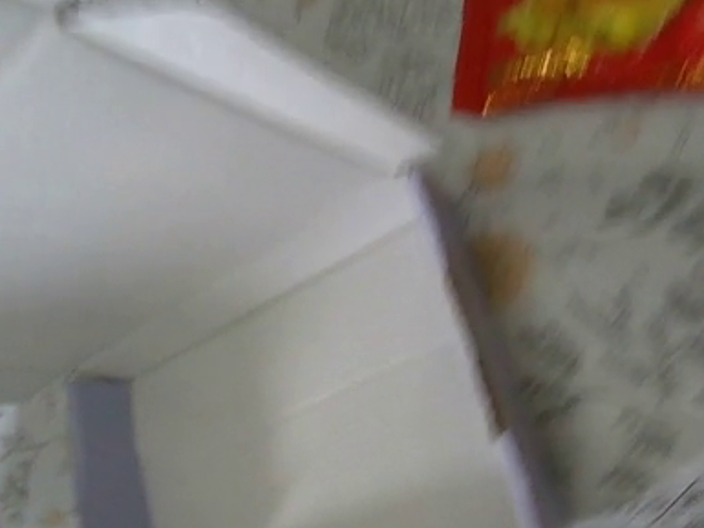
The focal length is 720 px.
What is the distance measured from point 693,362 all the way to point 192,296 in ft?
0.639

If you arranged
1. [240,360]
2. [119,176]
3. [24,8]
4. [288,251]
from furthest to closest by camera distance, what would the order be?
[240,360], [288,251], [119,176], [24,8]

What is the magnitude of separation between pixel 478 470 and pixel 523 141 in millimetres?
118

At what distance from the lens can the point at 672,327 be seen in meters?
0.217

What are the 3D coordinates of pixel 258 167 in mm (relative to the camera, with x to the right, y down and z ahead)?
(-28, -29, 221)

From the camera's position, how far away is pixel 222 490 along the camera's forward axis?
12.33 inches

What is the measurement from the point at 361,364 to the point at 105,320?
10.8 centimetres

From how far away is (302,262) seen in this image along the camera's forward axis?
0.951 ft

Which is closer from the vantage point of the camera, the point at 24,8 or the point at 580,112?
the point at 24,8

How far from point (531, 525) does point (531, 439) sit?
0.036m

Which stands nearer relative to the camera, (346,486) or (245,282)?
(346,486)

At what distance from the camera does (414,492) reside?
25.9cm

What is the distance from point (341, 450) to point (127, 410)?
132 mm

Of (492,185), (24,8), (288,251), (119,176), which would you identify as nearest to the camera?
(24,8)

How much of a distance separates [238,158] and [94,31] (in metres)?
0.071

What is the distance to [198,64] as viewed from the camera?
0.542 ft

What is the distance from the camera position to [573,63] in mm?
236

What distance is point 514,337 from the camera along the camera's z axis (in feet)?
0.810

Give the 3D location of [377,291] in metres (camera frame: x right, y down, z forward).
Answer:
(0.010, 0.011, 0.284)

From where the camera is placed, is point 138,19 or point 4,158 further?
point 4,158

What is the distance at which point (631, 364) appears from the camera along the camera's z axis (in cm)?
22.2

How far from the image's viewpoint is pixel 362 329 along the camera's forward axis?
0.285 m

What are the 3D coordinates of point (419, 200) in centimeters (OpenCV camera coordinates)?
(2.4, -2.2, 24.8)
